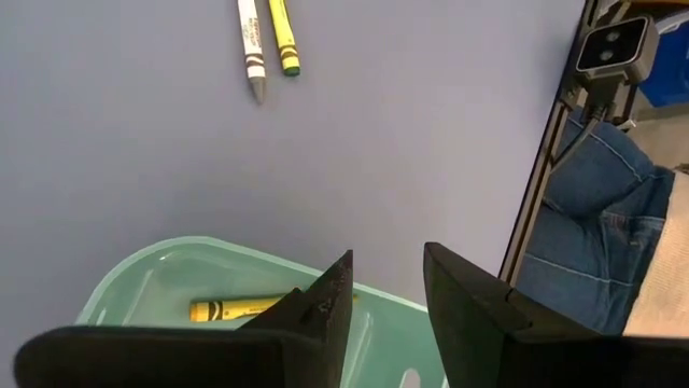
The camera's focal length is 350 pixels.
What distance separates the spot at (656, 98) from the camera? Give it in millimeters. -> 1899 millimeters
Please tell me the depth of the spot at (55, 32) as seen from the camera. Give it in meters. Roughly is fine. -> 0.14 meters
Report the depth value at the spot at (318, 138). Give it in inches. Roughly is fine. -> 8 inches
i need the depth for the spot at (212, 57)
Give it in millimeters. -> 171 millimeters
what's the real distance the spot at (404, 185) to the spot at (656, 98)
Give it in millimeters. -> 2413 millimeters
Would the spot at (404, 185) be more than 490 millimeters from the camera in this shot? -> nope
